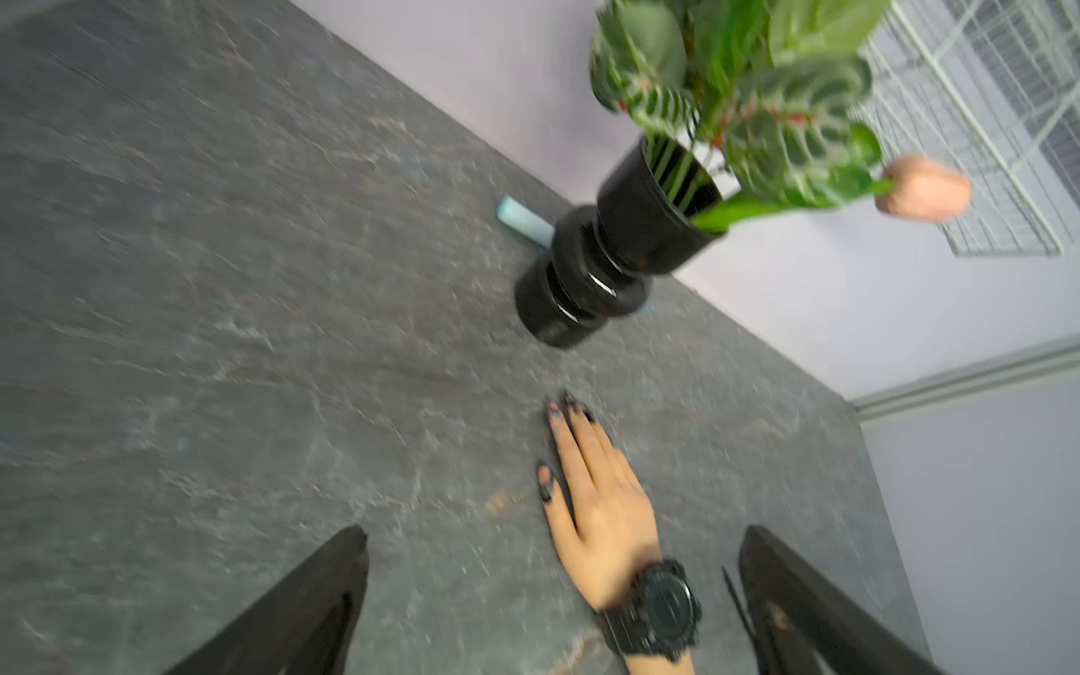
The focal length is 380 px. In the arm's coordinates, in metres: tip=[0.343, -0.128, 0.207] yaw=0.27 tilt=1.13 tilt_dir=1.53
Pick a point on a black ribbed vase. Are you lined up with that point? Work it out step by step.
Black ribbed vase: pixel (624, 240)
Where the gripper would land if it went straight down: (372, 572)
Gap right in the picture ≈ 0.098 m
Gap up in the picture ≈ 0.191 m
Picture right, in the arm's axes = (cos(yaw), sin(yaw)) = (cos(0.27), sin(0.27)) = (0.964, 0.267)
Picture up, in the arm's axes = (-sin(yaw), cos(yaw)) = (-0.267, 0.964)
Move = gap right × picture right + gap up × picture up = 0.098 × (0.964, 0.267) + 0.191 × (-0.267, 0.964) = (0.043, 0.210) m
New position = tip + move = (0.343, -0.128) + (0.043, 0.210) = (0.386, 0.082) m
Length of the move = √(0.043² + 0.210²) = 0.214 m
Lined up (within 0.02 m)? 0.214 ≥ 0.02, so no
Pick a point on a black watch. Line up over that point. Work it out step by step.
Black watch: pixel (654, 622)
Where the gripper would land if it went straight down: (372, 572)
Gap right in the picture ≈ 0.170 m
Gap up in the picture ≈ -0.026 m
Picture right, in the arm's axes = (cos(yaw), sin(yaw)) = (cos(0.27), sin(0.27)) = (0.964, 0.267)
Picture up, in the arm's axes = (-sin(yaw), cos(yaw)) = (-0.267, 0.964)
Move = gap right × picture right + gap up × picture up = 0.170 × (0.964, 0.267) + (-0.026) × (-0.267, 0.964) = (0.171, 0.020) m
New position = tip + move = (0.343, -0.128) + (0.171, 0.020) = (0.514, -0.108) m
Length of the move = √(0.171² + 0.020²) = 0.172 m
Already lined up (within 0.02 m)? 0.172 ≥ 0.02, so no
